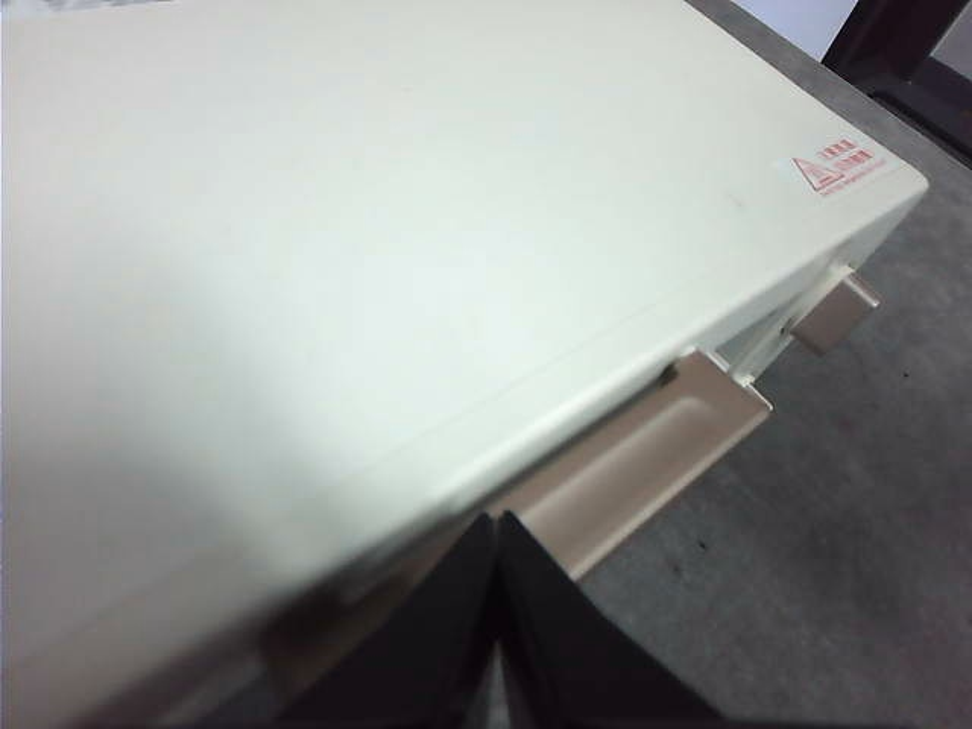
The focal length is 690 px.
<question>Tell me which way, left or right, the TCP should go for the tan door handle.</question>
<answer>right</answer>
<question>how far forward along the gripper's axis is the tan door handle relative to the finger tips
Measure in metres. A rough figure will do.</question>
<answer>approximately 0.05 metres</answer>
